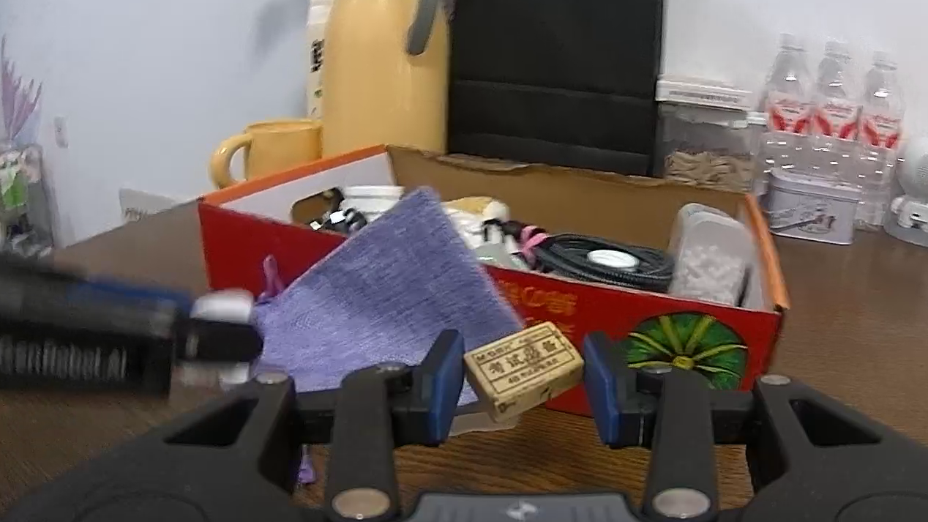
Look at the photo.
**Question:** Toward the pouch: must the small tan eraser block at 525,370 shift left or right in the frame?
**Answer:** left

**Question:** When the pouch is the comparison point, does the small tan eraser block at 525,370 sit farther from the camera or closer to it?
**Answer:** closer

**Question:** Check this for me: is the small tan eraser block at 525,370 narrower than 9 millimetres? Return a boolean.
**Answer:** false

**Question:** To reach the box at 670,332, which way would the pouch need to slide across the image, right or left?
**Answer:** right

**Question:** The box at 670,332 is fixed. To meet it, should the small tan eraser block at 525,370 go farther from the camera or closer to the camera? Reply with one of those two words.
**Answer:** farther

